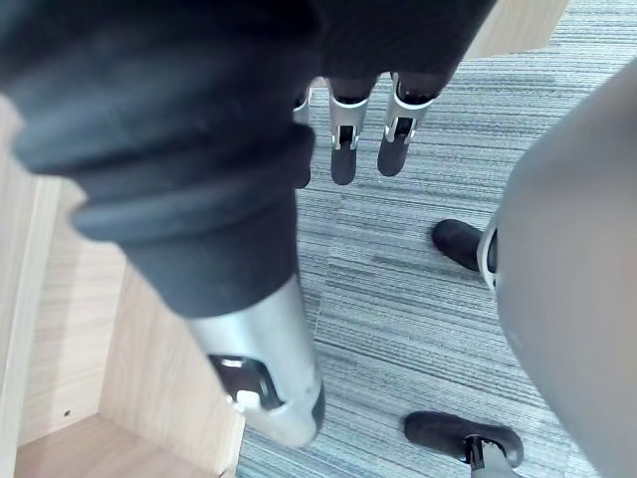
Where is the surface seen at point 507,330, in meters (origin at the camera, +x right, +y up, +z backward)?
(0.092, -0.037, -0.140)

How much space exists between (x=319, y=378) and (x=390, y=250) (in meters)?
0.54

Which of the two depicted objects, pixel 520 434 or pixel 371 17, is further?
pixel 520 434

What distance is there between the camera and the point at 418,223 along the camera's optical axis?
58.1 cm

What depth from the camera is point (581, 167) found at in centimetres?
9.8

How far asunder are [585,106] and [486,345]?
52.5 centimetres

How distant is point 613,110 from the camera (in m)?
0.09

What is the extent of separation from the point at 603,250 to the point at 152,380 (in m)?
0.80

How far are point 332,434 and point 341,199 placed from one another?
1.585ft

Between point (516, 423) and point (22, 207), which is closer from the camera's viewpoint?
point (22, 207)

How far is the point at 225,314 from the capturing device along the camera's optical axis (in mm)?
61

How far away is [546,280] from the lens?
4.36 inches

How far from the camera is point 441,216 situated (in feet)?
1.86

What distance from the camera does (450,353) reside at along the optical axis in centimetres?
54.9

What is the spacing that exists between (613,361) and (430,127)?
0.57 metres

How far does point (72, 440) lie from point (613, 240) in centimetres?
87.5

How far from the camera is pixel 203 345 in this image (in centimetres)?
6.7

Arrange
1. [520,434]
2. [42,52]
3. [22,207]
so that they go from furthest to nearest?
[520,434] > [22,207] > [42,52]

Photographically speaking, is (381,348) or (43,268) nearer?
(43,268)

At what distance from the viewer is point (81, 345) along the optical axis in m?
0.66

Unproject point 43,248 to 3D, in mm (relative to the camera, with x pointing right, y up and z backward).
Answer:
(-228, 1, -256)

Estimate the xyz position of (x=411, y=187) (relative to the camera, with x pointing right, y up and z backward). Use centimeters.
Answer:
(19.8, 12.2, -58.8)

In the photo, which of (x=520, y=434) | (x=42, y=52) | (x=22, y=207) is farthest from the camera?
(x=520, y=434)
